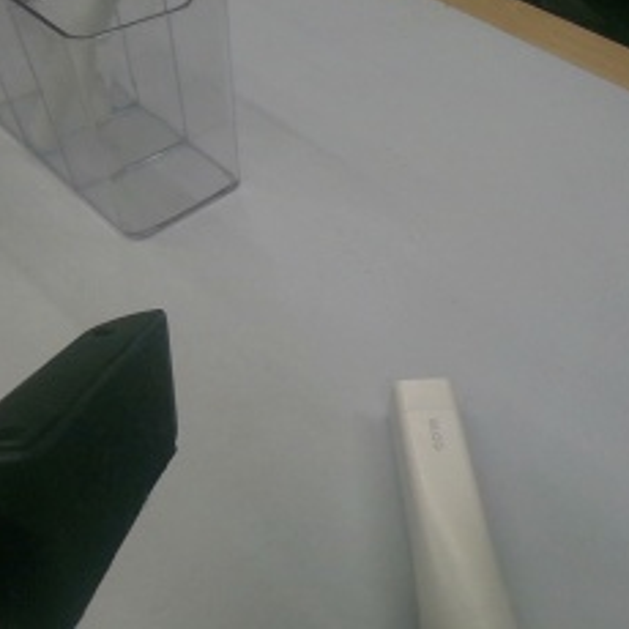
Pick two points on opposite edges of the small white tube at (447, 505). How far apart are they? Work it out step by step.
Physical size: about 2.0 cm
Endpoints: (408, 511), (481, 501)
Size in the image = sqrt((481 - 408)^2 + (511 - 501)^2) = 74 px
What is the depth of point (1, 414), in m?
0.065
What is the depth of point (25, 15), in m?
0.191
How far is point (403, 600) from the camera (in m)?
0.166
